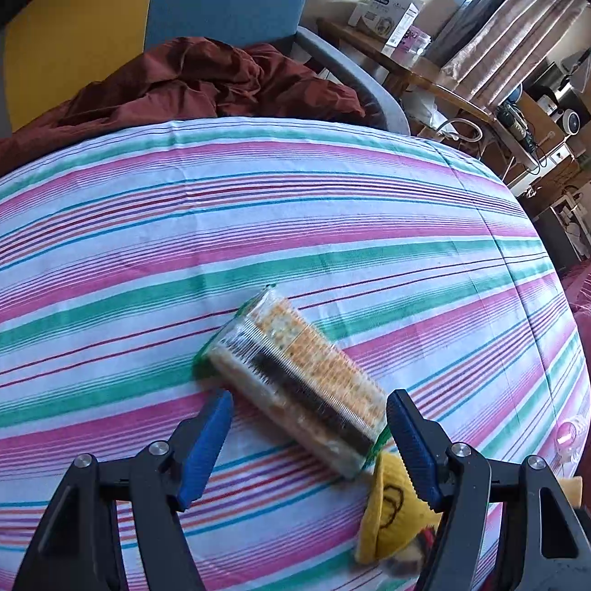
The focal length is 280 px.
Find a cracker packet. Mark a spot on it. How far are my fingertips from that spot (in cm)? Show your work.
Where the fingertips would meet: pixel (307, 390), depth: about 13.1 cm
Cracker packet: pixel (297, 387), depth: about 12.9 cm
Forward = object depth - fingertip depth = 12.9 - 13.1 = -0.2 cm
Right of the fingertips: about -0.5 cm
Down from the fingertips: about -0.2 cm
Total distance = sqrt(forward^2 + right^2 + down^2) = sqrt((-0.2)^2 + (-0.5)^2 + (-0.2)^2) = 0.6 cm
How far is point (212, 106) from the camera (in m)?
0.27
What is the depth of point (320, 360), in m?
0.14
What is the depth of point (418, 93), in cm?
59.8
